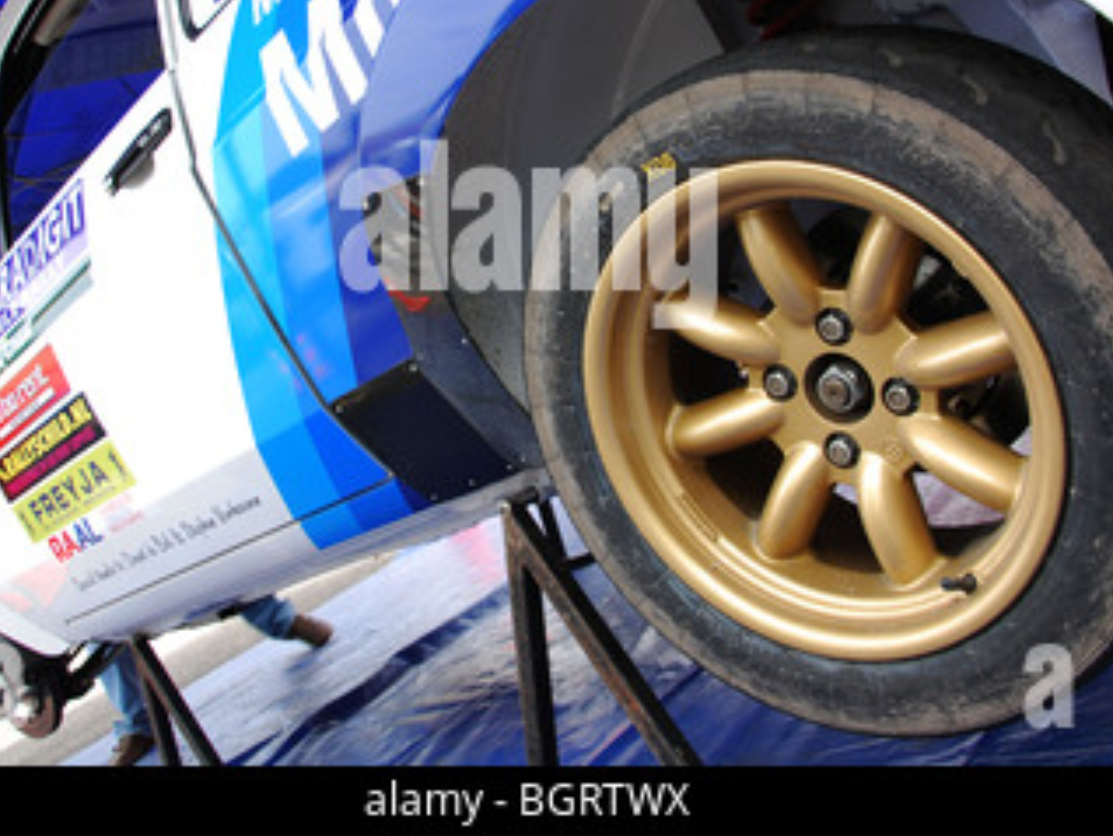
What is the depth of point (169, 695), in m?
2.44
